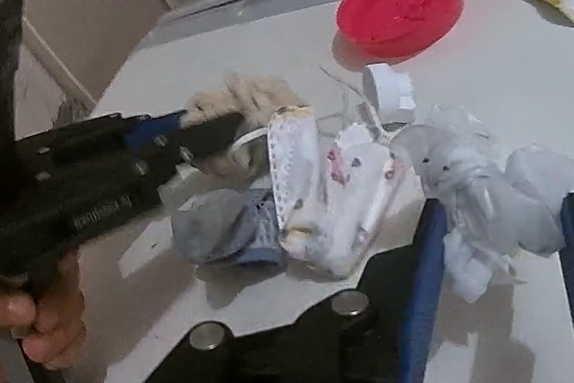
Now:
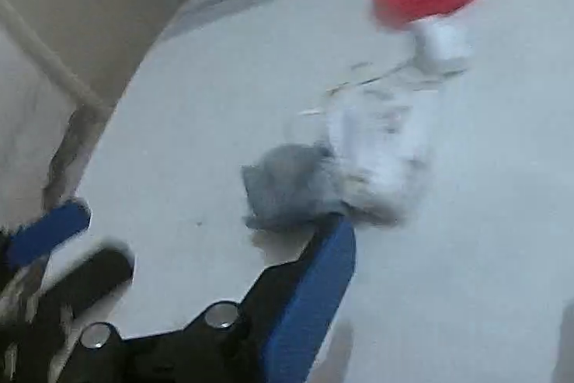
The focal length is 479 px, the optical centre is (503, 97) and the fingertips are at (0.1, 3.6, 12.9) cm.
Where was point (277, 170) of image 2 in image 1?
[205, 217]
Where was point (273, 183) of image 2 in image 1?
[200, 230]
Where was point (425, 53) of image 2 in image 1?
[374, 100]
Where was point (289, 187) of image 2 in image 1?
[215, 235]
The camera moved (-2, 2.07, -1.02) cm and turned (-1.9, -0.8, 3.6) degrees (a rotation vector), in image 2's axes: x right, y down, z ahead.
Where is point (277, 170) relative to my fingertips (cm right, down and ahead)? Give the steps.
Same point in image 1: (205, 217)
Lens distortion: too large to triangulate
Depth ≈ 19.7 cm
Right of the camera ≈ -10.2 cm
Down from the camera ≈ 3.3 cm
Offset = (right, down, depth) - fingertips = (-10.2, 3.3, 19.7) - (0.1, 3.6, 12.9) = (-10.3, -0.3, 6.8) cm
Is that point where the fingertips would close? no
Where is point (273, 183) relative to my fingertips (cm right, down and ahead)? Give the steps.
Same point in image 1: (200, 230)
Lens distortion: too large to triangulate
Depth ≈ 19.4 cm
Right of the camera ≈ -10.2 cm
Down from the camera ≈ 3.8 cm
Offset = (right, down, depth) - fingertips = (-10.2, 3.8, 19.4) - (0.1, 3.6, 12.9) = (-10.3, 0.2, 6.5) cm
Is that point where the fingertips would close? no
